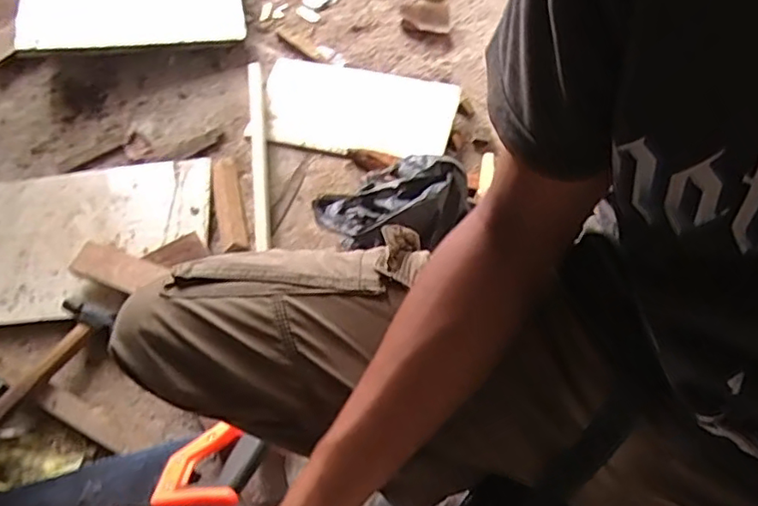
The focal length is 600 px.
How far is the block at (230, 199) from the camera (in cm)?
93.0
